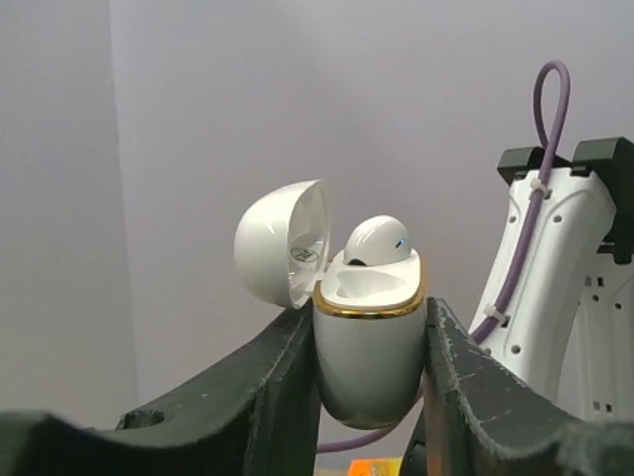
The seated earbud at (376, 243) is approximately 1.4 cm in width.
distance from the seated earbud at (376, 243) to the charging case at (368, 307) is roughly 2.1 cm
